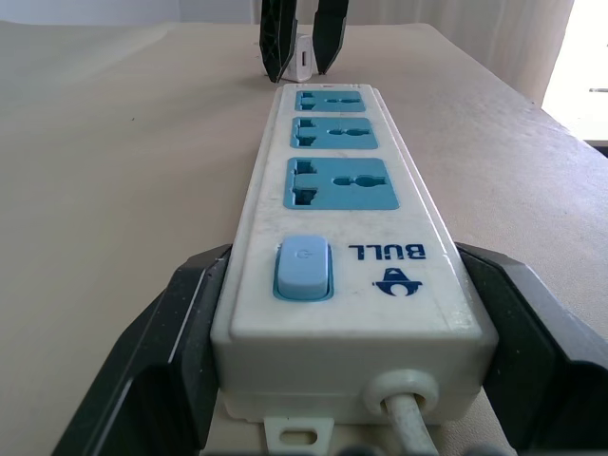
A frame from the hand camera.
Input: Grasp planning: width of the blue switch at 302,269?
Output: 1.2 cm
Input: Tell me how far it is between the charger at 302,59 and the blue switch at 302,269.
Output: 28.1 cm
Input: Can you tell how far the charger at 302,59 is from the camera?
Output: 31.6 cm
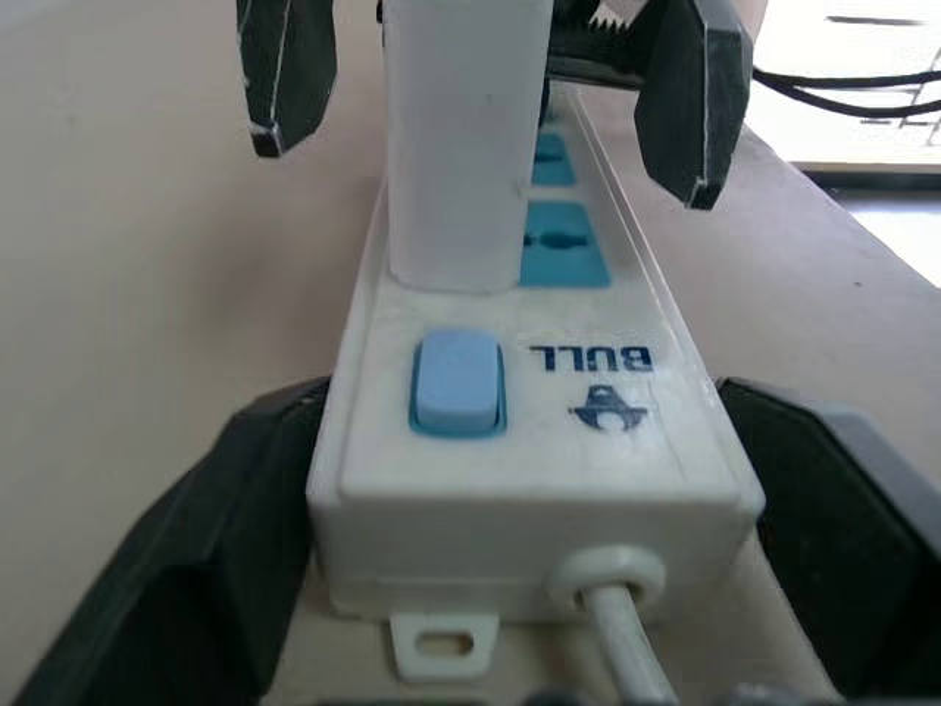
Input: Can you tell how far the blue switch at 459,384 is from the camera?
Output: 8.0 cm
